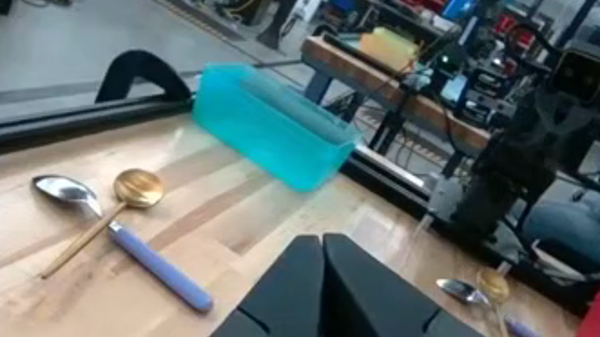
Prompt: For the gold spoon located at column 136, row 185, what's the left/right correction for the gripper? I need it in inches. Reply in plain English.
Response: The lateral move that lines the hand up with the gold spoon located at column 136, row 185 is 4.7 inches to the left.

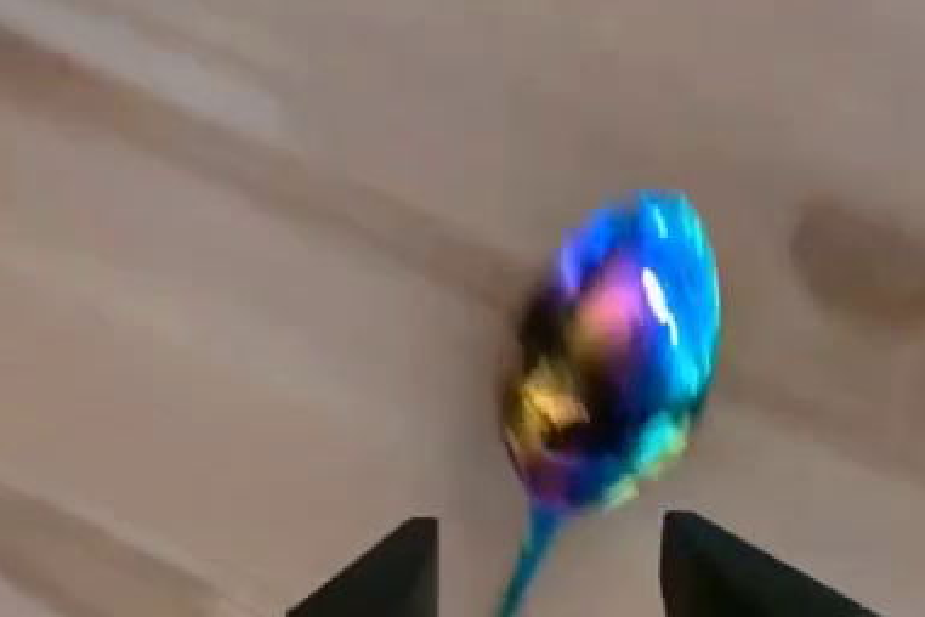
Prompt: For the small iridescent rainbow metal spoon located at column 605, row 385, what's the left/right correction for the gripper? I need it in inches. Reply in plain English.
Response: The lateral move that lines the hand up with the small iridescent rainbow metal spoon located at column 605, row 385 is 0.4 inches to the right.

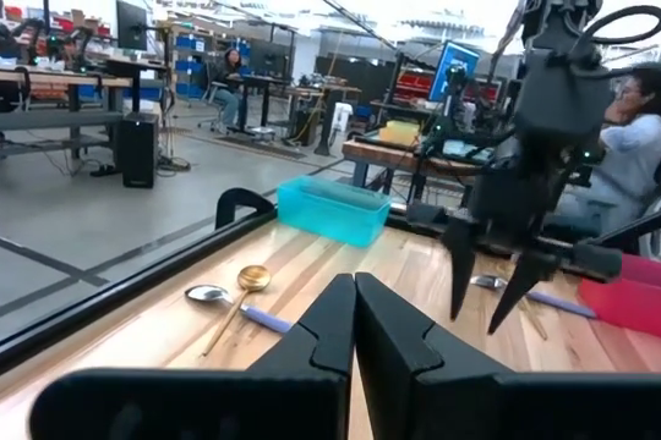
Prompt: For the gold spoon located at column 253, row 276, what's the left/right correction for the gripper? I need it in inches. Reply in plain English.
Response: The lateral move that lines the hand up with the gold spoon located at column 253, row 276 is 3.6 inches to the left.

